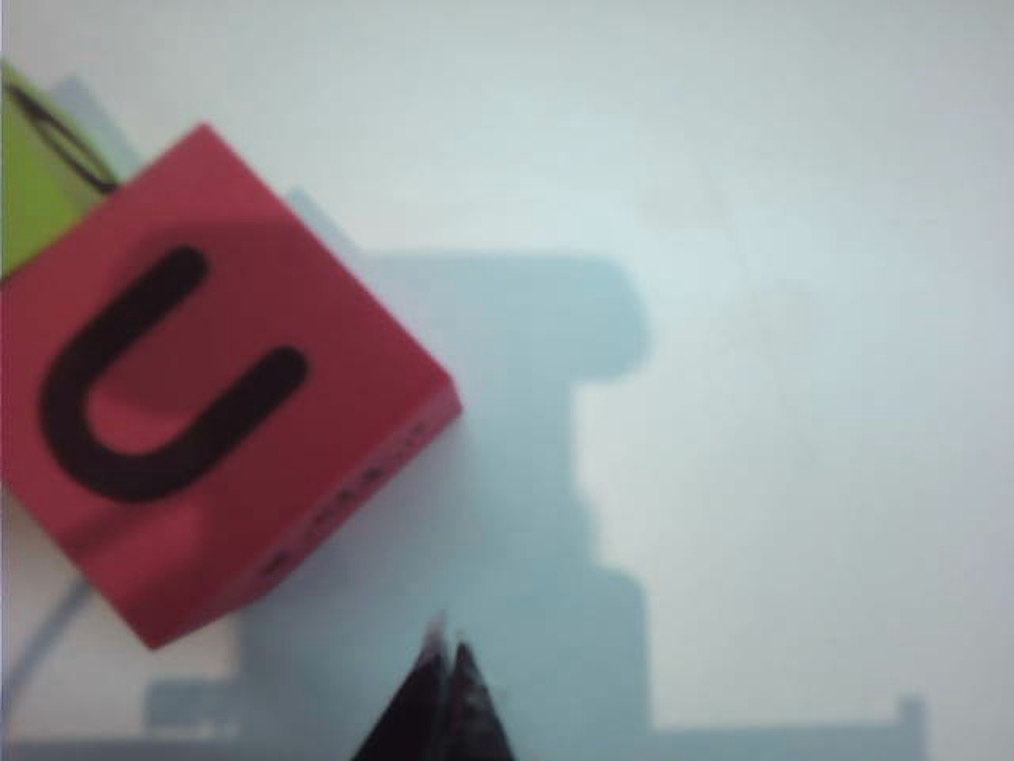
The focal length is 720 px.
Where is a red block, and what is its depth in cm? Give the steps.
Pixel: (213, 395)
Endpoints: (43, 524), (331, 254)
Size in the image = sqrt((331 - 43)^2 + (524 - 254)^2) = 395 px
Real size ≈ 4.8 cm
Distance = focal length * real size / size in the image = 720 * 4.8 / 395 = 8.7 cm
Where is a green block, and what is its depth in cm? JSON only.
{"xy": [37, 206], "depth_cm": 9.5}
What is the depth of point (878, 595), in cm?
14.0
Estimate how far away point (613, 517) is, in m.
0.14
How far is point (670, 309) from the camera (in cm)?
14.7
